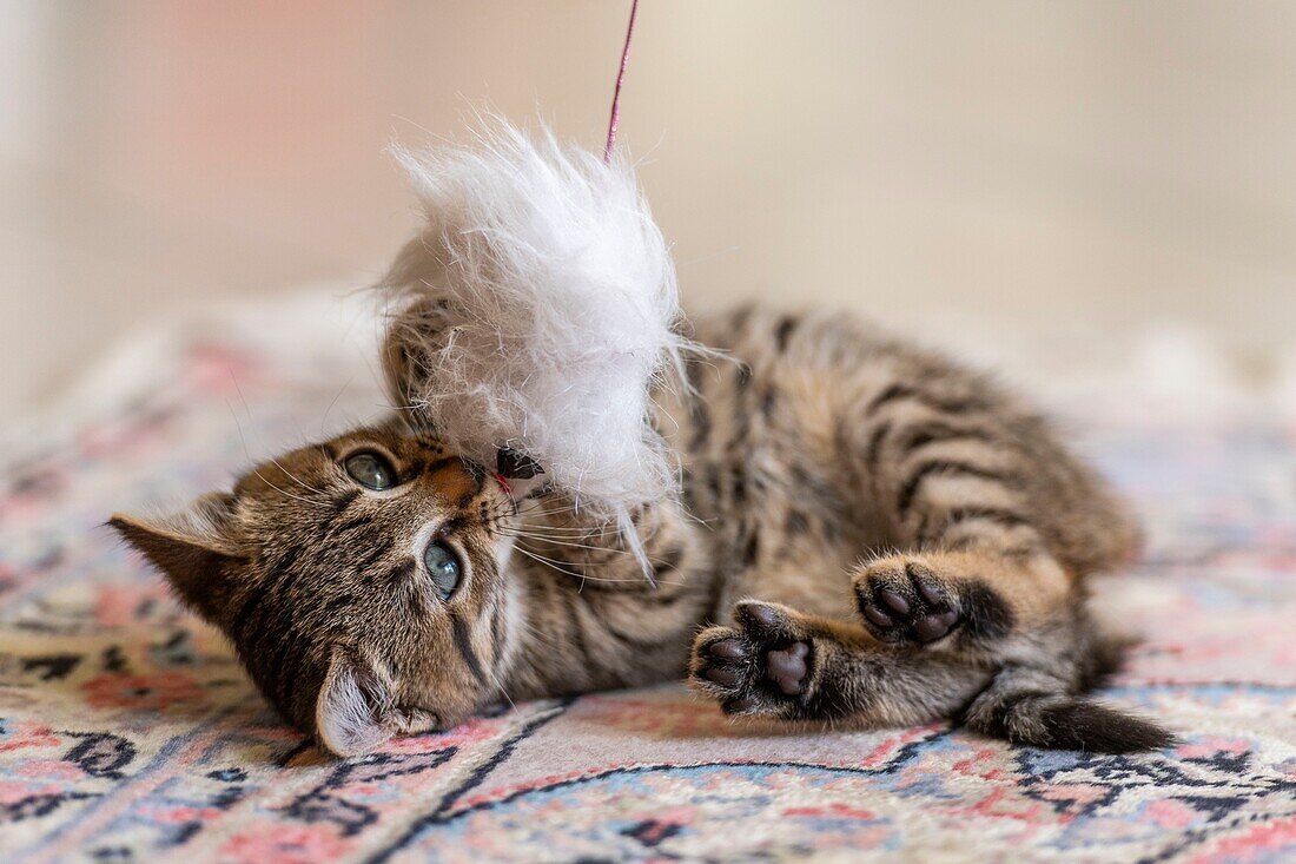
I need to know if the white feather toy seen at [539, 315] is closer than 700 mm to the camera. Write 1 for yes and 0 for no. 1
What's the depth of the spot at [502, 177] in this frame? 417 mm
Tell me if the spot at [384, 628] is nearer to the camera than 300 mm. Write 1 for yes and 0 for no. 0
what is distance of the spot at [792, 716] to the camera 443 mm
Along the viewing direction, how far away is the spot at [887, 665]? 451 mm
